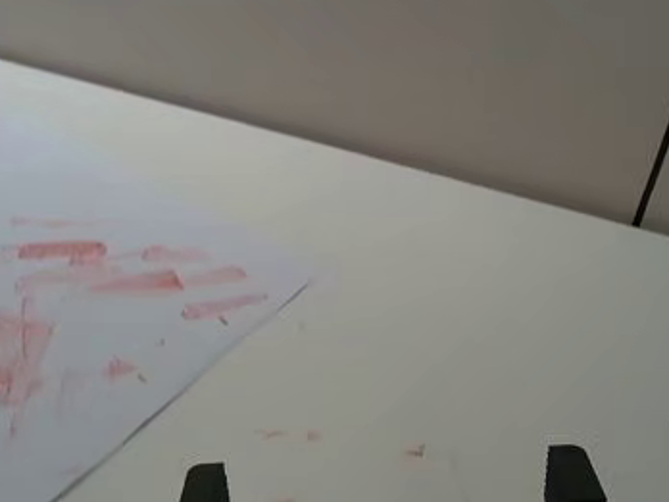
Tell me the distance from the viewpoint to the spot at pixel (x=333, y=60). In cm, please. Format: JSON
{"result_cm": 47.4}
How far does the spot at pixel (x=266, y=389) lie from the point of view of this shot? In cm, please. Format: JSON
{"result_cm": 33.3}
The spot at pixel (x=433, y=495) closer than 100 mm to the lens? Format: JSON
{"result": false}
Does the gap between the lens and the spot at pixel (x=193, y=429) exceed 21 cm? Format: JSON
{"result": true}
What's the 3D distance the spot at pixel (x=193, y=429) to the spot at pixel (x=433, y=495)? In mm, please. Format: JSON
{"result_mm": 102}
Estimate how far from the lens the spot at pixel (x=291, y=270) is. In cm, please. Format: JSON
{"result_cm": 39.9}
